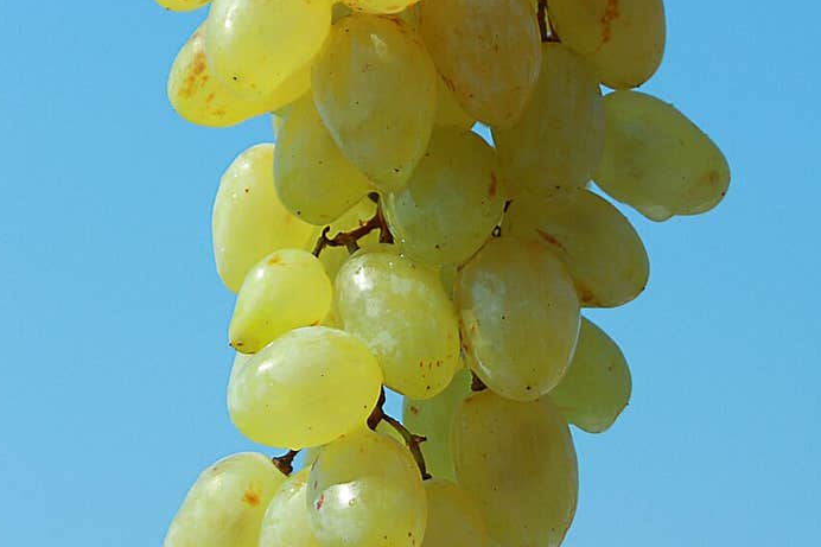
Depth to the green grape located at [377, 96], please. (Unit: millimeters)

421

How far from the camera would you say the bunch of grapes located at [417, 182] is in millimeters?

431

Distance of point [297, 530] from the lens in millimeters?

431

